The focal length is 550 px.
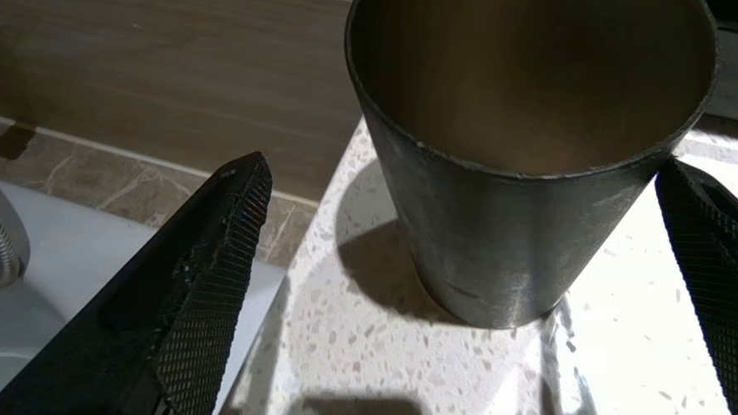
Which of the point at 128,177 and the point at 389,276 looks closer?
the point at 389,276

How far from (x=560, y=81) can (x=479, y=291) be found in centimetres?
6.7

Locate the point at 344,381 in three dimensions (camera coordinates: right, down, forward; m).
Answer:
(-0.008, 0.061, 0.191)

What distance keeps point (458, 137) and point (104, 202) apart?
1.750ft

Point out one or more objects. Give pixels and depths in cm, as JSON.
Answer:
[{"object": "dark metal cup", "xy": [531, 118], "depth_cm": 16.7}]

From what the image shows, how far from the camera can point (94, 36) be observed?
1.431ft

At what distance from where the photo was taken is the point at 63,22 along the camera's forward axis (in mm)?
435

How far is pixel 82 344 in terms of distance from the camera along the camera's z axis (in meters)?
0.080

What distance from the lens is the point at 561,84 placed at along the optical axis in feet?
0.515

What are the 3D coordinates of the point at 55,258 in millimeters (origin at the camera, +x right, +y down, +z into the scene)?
(-288, 47, 527)

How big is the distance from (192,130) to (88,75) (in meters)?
0.098

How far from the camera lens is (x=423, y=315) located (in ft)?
0.649

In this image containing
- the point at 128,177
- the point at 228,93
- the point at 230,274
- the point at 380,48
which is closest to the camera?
the point at 230,274

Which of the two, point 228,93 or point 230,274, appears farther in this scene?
point 228,93

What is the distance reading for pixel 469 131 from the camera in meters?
0.171

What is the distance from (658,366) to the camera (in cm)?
17.7

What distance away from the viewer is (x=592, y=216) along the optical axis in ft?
0.362

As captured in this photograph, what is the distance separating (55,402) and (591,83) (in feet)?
0.469
